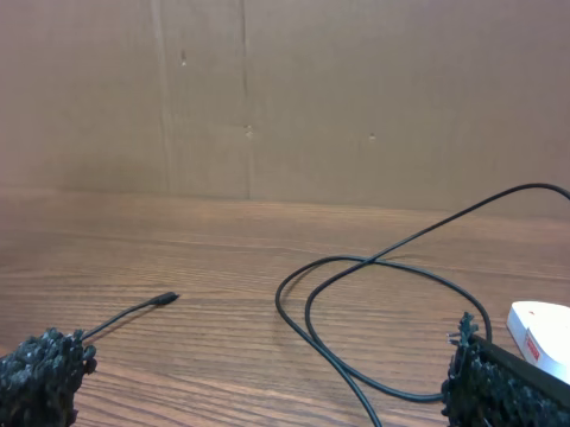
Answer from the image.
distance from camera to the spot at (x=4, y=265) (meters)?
Close to 0.475 m.
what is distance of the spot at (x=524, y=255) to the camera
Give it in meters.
I'd estimate 0.490 m.
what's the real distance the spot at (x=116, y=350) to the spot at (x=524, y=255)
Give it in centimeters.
Best guess: 48.0 cm.
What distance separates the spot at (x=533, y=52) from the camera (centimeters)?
51.5 cm from the camera.
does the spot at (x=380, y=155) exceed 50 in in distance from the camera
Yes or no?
No
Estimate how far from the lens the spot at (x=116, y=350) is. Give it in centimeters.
34.6 cm from the camera.
